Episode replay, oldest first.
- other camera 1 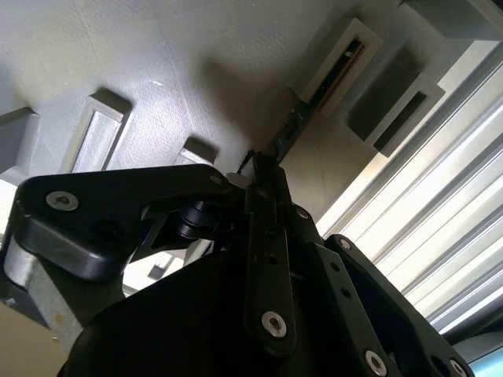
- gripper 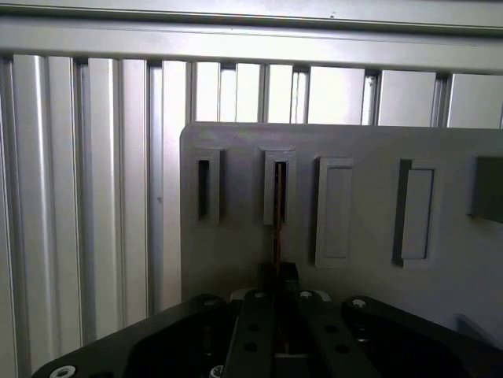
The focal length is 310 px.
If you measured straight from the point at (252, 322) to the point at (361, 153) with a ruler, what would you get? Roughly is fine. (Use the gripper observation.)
Just about 11 cm.
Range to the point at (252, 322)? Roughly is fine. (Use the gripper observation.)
It's about 10 cm away.
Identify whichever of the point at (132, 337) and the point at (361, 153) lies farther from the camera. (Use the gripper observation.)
The point at (361, 153) is more distant.
